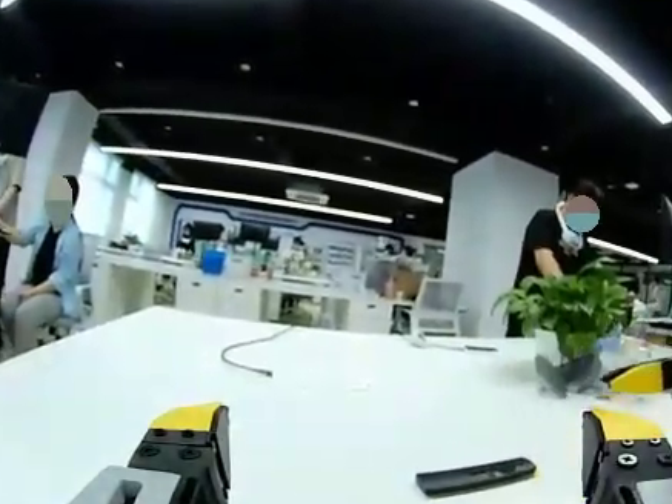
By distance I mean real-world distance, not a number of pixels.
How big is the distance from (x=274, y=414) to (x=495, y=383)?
51.7 cm

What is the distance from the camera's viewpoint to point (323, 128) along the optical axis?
354.3 cm

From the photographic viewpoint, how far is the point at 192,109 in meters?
3.35

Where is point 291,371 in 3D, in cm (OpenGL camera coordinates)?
(-10.5, -25.4, -67.2)

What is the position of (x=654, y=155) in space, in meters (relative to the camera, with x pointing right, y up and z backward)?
(3.127, 1.026, -1.988)

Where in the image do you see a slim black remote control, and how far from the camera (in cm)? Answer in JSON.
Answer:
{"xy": [475, 475], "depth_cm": 27.5}

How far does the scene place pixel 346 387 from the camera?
60.5 centimetres

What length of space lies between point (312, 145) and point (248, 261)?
6.000 feet

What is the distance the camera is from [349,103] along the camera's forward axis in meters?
2.96

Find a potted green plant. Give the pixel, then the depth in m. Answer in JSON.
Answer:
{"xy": [571, 314], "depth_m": 0.616}

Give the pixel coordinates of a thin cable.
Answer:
(225,352)

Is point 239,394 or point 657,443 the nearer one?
point 657,443

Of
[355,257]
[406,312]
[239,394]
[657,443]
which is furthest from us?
[355,257]

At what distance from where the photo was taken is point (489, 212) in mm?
3059

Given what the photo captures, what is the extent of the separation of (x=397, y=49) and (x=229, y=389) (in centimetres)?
244.9

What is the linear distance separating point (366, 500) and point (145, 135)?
532.0 cm

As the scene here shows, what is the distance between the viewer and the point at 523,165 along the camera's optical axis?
310.2 centimetres

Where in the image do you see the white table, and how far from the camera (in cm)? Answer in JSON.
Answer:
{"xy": [285, 421], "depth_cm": 43.2}

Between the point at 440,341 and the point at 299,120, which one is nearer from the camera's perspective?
the point at 440,341

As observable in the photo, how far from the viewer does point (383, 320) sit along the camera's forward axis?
9.004 feet

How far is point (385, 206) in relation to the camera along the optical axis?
5.10 meters
